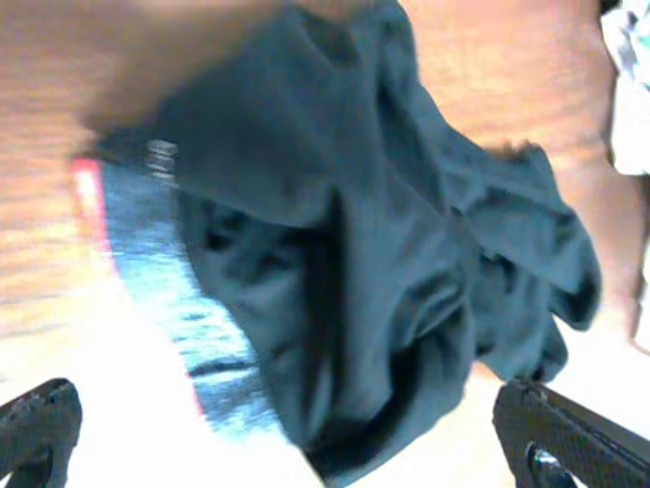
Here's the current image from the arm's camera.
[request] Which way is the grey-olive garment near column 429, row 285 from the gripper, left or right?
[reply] right
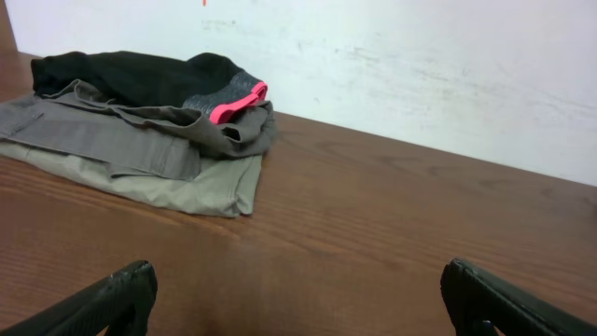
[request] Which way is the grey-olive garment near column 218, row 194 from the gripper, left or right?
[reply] left
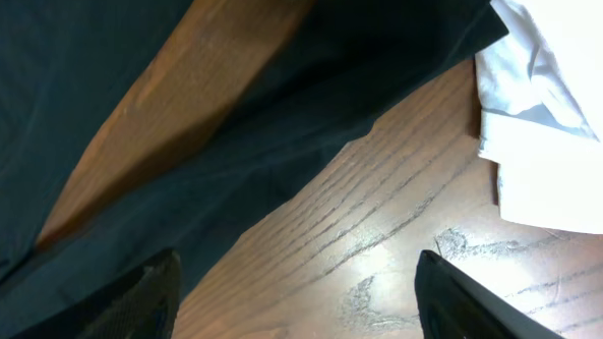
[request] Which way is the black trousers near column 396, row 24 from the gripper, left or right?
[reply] right
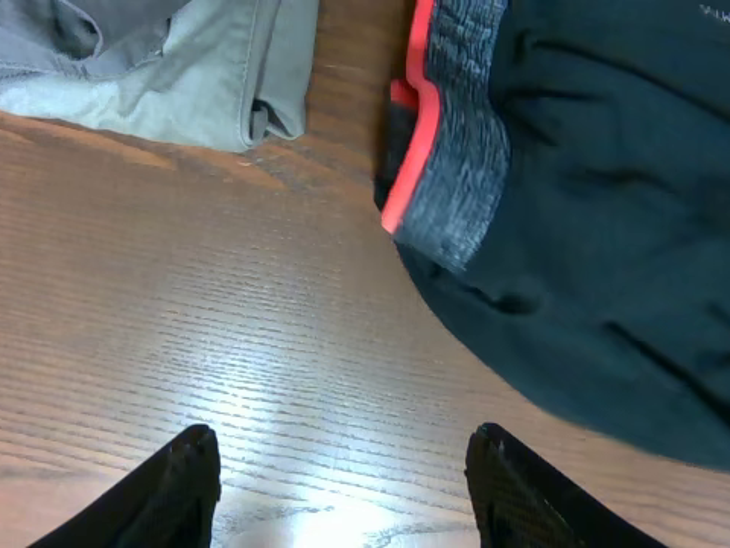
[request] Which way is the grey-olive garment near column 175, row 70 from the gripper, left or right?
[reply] left
